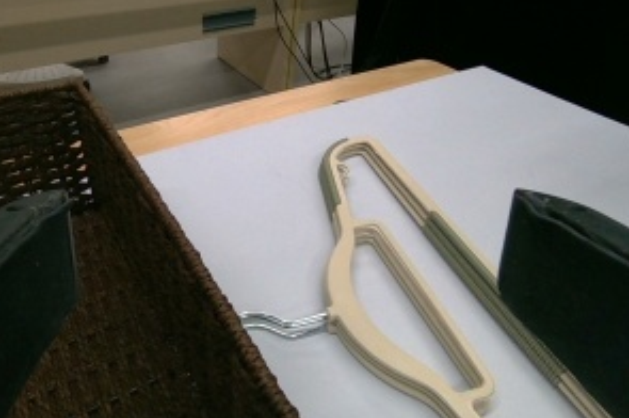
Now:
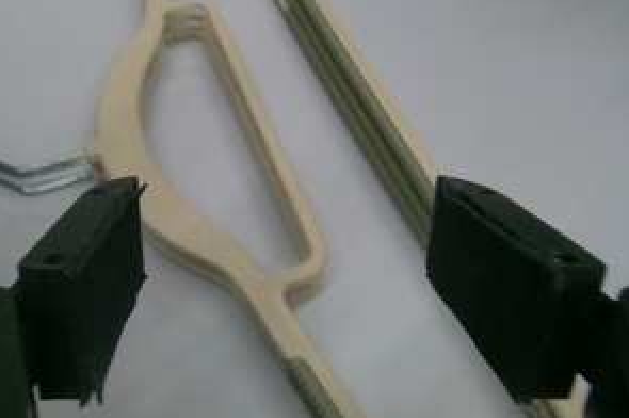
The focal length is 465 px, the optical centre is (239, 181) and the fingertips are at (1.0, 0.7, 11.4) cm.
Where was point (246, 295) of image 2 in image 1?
[448, 405]
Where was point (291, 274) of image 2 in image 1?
[474, 393]
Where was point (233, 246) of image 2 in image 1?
[432, 373]
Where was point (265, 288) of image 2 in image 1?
[460, 401]
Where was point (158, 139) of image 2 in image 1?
[365, 306]
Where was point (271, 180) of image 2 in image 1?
[442, 334]
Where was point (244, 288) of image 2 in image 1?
[447, 400]
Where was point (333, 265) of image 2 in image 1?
[497, 392]
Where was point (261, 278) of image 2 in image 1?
[456, 394]
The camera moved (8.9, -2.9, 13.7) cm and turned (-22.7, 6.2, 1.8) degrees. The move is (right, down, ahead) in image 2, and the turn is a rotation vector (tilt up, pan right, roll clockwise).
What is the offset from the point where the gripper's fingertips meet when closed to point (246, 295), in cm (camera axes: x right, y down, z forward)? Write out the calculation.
In image 1: (448, 405)
Lens distortion: small
Without the rotation = (448, 405) rotated by (22.7, -6.2, -1.8) degrees = (377, 196)
Parallax in x = 377 − 246 = 131 px
Pixels from centre = 377 − 239 = 138 px
Depth = (focal length × move right − pixels from centre × move ahead) / parallax = (465 × 8.9 − 138 × 13.7) / 131 = (4138.5 − 1890.6) / 131 = 2247.9 / 131 = 17.2 cm
Right of the camera = (x − centre x) × depth / focal length = (246 − 239) × 17.2 / 465 = 0.3 cm
Down from the camera = (y − centre y) × depth / focal length = (295 − 181) × 17.2 / 465 = 4.2 cm
From the fingertips = (right, down, depth) − fingertips = (0.3, 4.2, 17.2) − (1.0, 0.7, 11.4) = (-0.7, 3.5, 5.8) cm
Between the fingers? no
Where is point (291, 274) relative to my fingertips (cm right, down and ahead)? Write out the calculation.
In image 1: (474, 393)
Lens distortion: small
Without the rotation = (474, 393) rotated by (22.7, -6.2, -1.8) degrees = (400, 185)
Parallax in x = 400 − 291 = 109 px
Pixels from centre = 400 − 239 = 161 px
Depth = (focal length × move right − pixels from centre × move ahead) / parallax = (465 × 8.9 − 161 × 13.7) / 109 = (4138.5 − 2205.7) / 109 = 1932.8 / 109 = 17.7 cm
Right of the camera = (x − centre x) × depth / focal length = (291 − 239) × 17.7 / 465 = 2.0 cm
Down from the camera = (y − centre y) × depth / focal length = (274 − 181) × 17.7 / 465 = 3.5 cm
From the fingertips = (right, down, depth) − fingertips = (2.0, 3.5, 17.7) − (1.0, 0.7, 11.4) = (1.0, 2.8, 6.3) cm
Between the fingers? no
